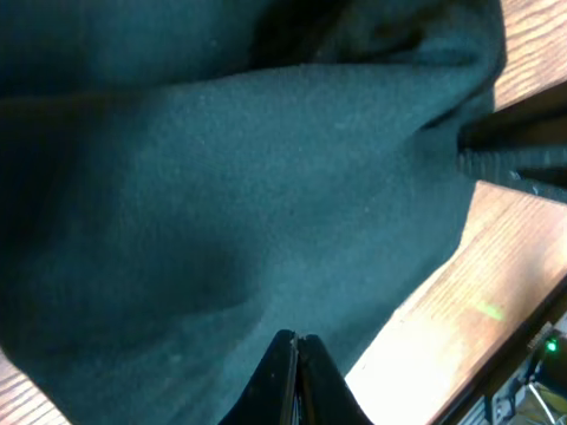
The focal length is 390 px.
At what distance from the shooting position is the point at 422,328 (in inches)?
12.81

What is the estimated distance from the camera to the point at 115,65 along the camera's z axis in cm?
12.6

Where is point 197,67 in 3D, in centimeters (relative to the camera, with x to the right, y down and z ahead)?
(-3.1, -5.3, 14.2)

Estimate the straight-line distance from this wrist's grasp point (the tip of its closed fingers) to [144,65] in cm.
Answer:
10.4

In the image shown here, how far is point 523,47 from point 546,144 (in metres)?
0.23

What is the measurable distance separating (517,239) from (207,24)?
1.186 ft

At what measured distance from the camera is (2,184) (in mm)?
103

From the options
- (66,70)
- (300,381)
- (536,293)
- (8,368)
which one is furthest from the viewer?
(536,293)

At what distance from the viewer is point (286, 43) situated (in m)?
0.15

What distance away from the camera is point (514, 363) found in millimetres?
419

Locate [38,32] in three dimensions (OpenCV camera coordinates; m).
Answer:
(-0.070, -0.052, 0.113)

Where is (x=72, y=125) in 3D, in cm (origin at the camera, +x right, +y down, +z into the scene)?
(-5.7, -2.4, 10.6)

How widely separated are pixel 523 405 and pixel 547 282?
149 millimetres

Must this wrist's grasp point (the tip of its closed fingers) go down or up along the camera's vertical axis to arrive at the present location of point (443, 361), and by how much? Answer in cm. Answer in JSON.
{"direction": "down", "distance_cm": 11.3}

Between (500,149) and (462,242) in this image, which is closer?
(500,149)

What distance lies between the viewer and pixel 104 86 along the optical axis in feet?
0.41

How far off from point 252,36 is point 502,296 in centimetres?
38.4

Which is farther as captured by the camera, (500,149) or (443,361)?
(443,361)

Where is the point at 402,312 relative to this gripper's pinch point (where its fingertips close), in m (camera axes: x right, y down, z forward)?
(0.090, 0.045, 0.203)

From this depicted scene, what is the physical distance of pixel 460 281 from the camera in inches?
13.11

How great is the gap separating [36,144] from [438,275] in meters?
0.29

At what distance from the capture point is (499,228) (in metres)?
0.34

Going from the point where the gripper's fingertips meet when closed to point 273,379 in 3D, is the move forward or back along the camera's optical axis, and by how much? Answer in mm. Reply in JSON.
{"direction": "back", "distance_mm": 28}

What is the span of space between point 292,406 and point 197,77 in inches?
4.67

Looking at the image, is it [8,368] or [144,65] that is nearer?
[144,65]

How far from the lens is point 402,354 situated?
1.053 ft

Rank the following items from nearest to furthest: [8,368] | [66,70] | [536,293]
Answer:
[66,70] < [8,368] < [536,293]
